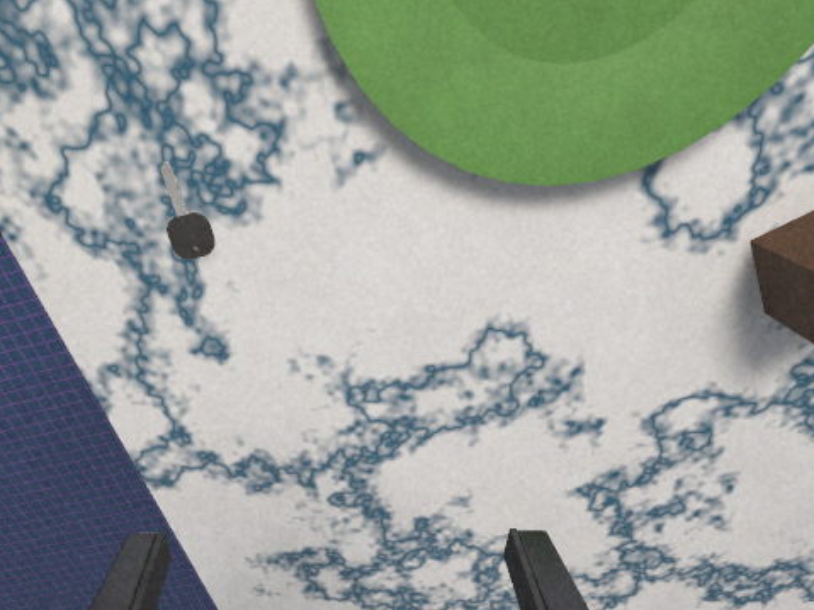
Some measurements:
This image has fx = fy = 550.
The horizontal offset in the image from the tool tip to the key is three inches left.
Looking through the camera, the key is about twelve inches away.
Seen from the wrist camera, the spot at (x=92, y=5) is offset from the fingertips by five inches left.
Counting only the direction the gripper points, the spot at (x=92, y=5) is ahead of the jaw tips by ten inches.
